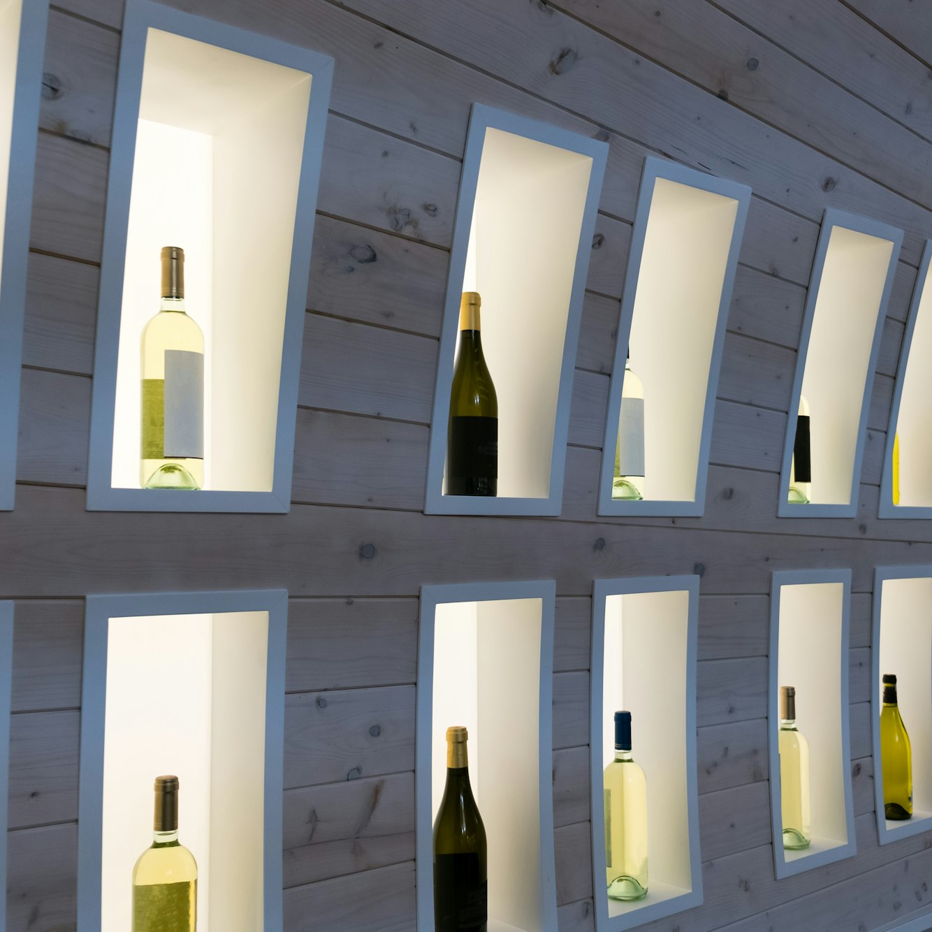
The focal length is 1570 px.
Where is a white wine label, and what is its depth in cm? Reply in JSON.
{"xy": [183, 404], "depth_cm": 199.6}
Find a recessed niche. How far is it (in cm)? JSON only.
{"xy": [520, 299], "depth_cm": 241.2}
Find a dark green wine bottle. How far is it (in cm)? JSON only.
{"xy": [472, 409], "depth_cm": 239.8}
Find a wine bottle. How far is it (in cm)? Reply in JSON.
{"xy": [173, 386], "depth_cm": 200.0}
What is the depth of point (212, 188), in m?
2.19
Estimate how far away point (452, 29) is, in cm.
217.2
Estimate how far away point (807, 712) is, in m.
2.93
